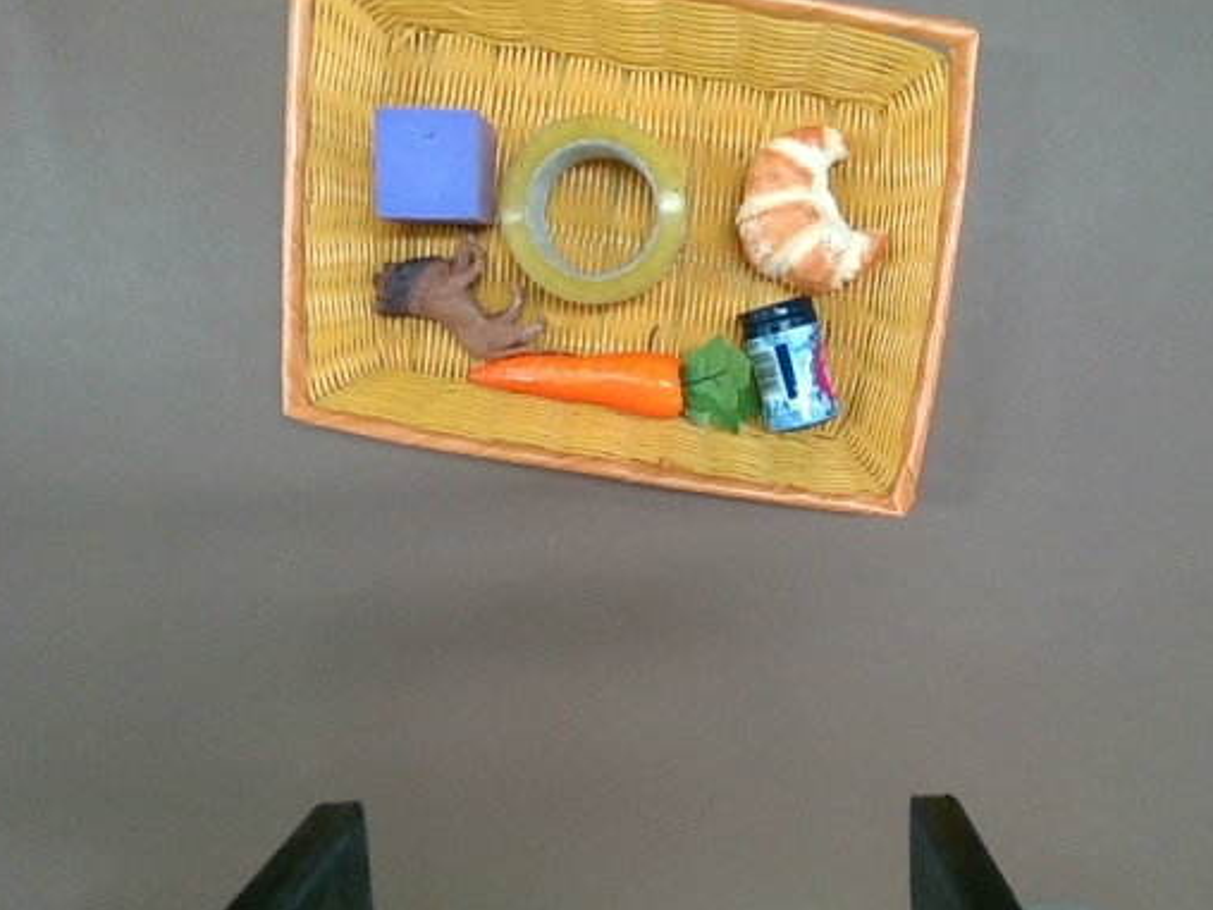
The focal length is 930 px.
Prompt: If claim one is that the yellow basket at <531, 41> is narrower than the purple cube at <435, 151> and claim two is that the yellow basket at <531, 41> is wider than the purple cube at <435, 151>, which is mistaken, claim one or claim two?
[A] claim one
[B] claim two
Response: A

Prompt: In this photo, which edge of the carrot faces toward the purple cube at <435, 151>: left or right?
[A] right
[B] left
Response: B

Prompt: With image x growing to the right, if the target is the purple cube at <435, 151> and the gripper is at the carrot, is the error (target x minus gripper x) negative or positive?
[A] positive
[B] negative
Response: B

Prompt: If a camera's view just spans the yellow basket at <531, 41>, would the purple cube at <435, 151> at that same distance fit inside it too?
[A] no
[B] yes
Response: B

Prompt: In a top-to-bottom list of what's in the photo, would the carrot be placed ahead of the tape?
[A] yes
[B] no
Response: B

